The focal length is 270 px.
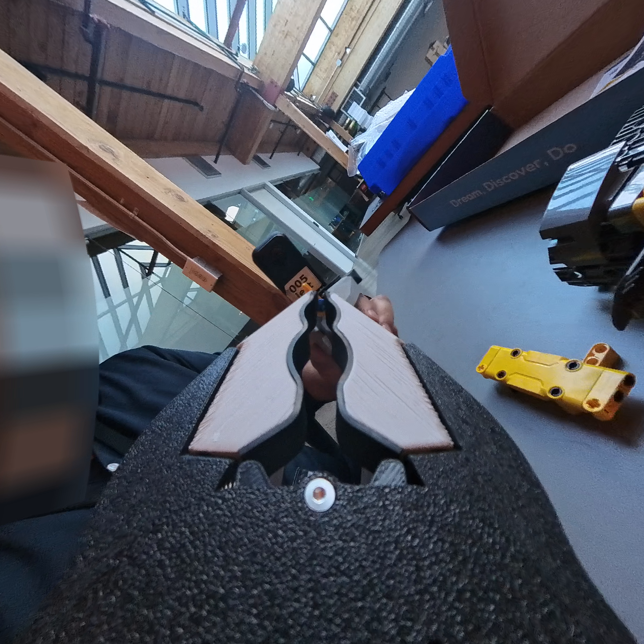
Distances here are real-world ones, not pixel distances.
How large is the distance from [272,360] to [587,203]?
0.536 ft

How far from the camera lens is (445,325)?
0.28 meters

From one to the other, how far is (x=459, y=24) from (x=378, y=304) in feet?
1.70

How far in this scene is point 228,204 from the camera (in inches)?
167.81

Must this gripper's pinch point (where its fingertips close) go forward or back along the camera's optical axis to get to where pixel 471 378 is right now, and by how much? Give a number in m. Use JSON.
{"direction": "forward", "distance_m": 0.052}

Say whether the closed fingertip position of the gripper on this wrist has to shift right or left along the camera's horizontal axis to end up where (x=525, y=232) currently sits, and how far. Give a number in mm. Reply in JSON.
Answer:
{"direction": "right", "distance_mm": 199}

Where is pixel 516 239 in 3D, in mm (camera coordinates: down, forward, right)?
(-81, 267, 193)

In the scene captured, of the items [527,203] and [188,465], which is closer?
[188,465]

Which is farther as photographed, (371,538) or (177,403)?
(177,403)

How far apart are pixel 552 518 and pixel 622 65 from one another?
0.50m

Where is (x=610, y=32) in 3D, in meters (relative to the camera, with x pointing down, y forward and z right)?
(-0.331, 0.309, 0.330)

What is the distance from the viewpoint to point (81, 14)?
223.0 cm

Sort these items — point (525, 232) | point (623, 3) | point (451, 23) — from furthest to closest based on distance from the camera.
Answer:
point (451, 23) > point (623, 3) > point (525, 232)

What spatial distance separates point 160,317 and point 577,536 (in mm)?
2982

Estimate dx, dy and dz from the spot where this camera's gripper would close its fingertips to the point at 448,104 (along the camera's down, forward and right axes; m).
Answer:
(-0.444, 0.416, 0.267)

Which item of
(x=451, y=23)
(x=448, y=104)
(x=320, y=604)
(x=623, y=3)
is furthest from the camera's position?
(x=448, y=104)

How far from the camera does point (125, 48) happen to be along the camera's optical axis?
2.65 meters

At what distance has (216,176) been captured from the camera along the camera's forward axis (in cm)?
430.0

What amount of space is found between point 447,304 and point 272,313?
793mm

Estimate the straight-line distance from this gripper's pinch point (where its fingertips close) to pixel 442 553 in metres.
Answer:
0.12

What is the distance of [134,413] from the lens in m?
0.35

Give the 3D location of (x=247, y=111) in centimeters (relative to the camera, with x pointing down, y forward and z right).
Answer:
(-370.0, 475.7, -131.4)

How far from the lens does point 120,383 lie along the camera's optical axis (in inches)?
14.80

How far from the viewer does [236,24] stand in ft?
13.07

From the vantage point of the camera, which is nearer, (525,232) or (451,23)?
(525,232)

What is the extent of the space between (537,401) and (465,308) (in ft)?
0.42

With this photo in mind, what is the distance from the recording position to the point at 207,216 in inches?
39.90
